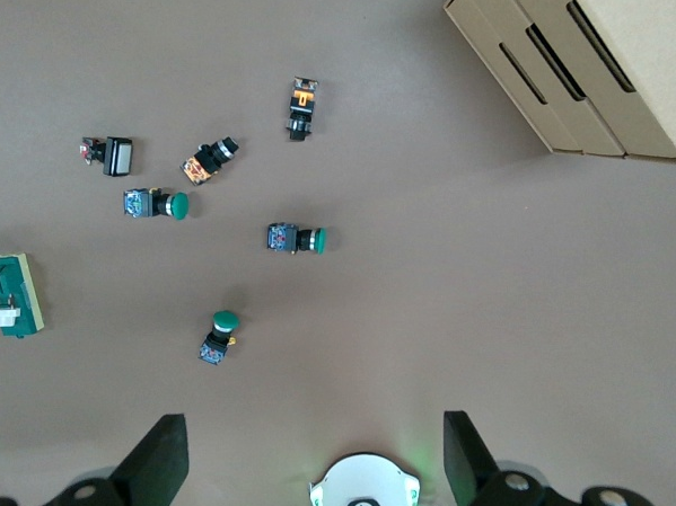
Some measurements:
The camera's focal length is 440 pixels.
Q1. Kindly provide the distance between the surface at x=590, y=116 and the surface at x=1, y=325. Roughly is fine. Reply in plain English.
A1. The distance from the surface at x=590, y=116 to the surface at x=1, y=325 is 81 centimetres.

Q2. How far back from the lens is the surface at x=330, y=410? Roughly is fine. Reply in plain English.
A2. From the viewpoint of this photo, the surface at x=330, y=410 is 71 centimetres away.

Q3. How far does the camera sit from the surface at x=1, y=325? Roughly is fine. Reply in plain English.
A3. The depth of the surface at x=1, y=325 is 63 centimetres.

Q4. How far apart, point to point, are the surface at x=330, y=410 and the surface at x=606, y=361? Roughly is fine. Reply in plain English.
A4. A string stretched from the surface at x=330, y=410 to the surface at x=606, y=361 would measure 45 centimetres.

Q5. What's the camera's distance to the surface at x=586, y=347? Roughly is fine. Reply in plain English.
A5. The surface at x=586, y=347 lies at roughly 68 centimetres from the camera.

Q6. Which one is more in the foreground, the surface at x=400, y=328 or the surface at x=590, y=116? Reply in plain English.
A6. Of the surface at x=400, y=328 and the surface at x=590, y=116, the lower depth value goes to the surface at x=590, y=116.

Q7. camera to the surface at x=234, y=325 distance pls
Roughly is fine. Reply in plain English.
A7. From the lens, the surface at x=234, y=325 is about 64 centimetres away.

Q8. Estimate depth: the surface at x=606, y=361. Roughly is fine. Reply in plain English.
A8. From the viewpoint of this photo, the surface at x=606, y=361 is 68 centimetres away.

